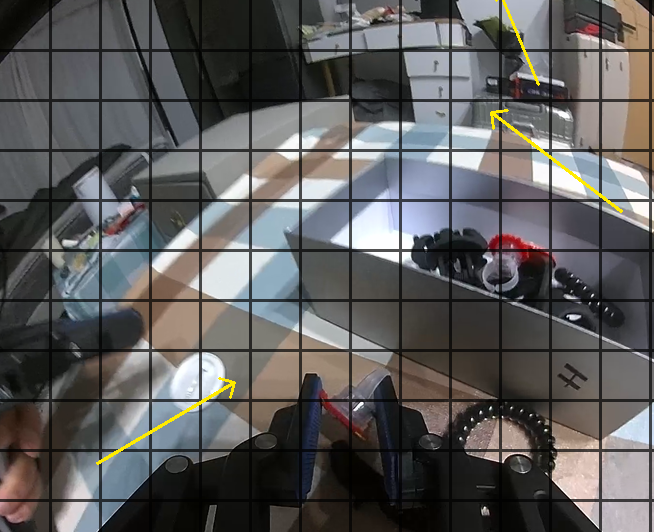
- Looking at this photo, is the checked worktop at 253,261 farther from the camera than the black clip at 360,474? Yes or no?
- Yes
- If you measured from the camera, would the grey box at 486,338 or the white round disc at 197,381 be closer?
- The grey box
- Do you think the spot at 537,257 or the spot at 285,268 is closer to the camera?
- The spot at 537,257
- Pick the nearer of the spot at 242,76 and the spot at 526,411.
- The spot at 526,411
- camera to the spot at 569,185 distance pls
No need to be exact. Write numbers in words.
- Twenty-four centimetres
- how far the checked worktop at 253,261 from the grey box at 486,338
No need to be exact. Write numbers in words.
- Twenty centimetres
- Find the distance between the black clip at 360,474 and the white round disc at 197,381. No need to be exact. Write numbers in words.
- Twelve centimetres
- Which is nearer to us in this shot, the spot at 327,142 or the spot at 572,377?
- The spot at 572,377
